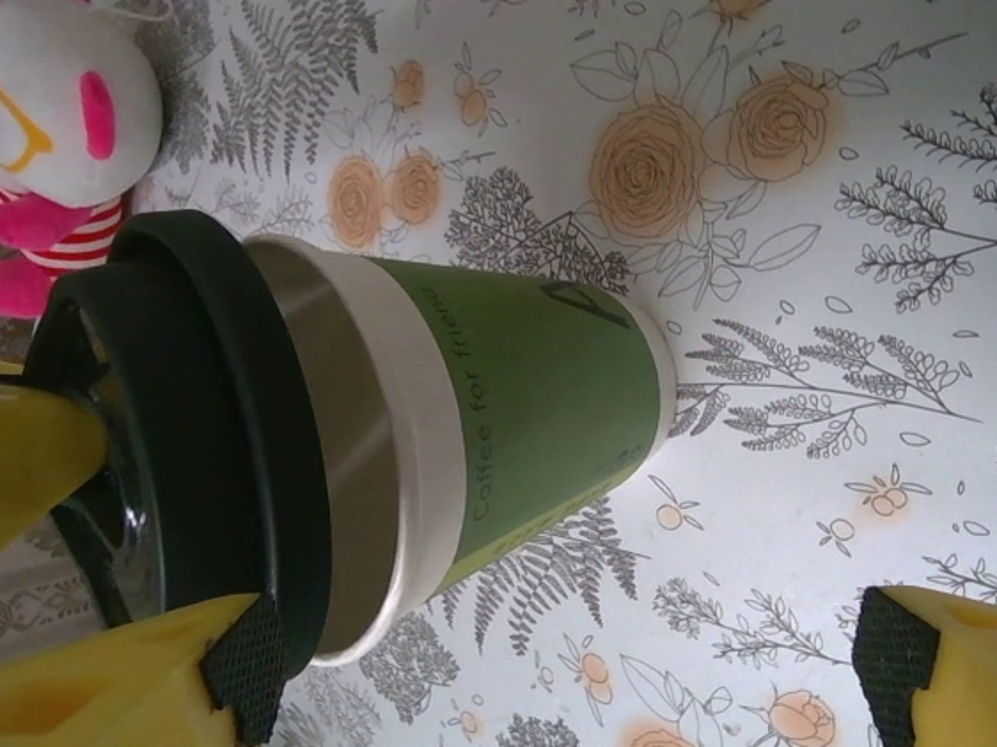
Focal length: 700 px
### If the image were rotated by four quarter turns, would the black lid at pixel (213,448) sit on the right or left?
left

### Pick the item nearer the photo's right edge: the black lid at pixel (213,448) or the olive-green paper cup at pixel (524,403)?
the olive-green paper cup

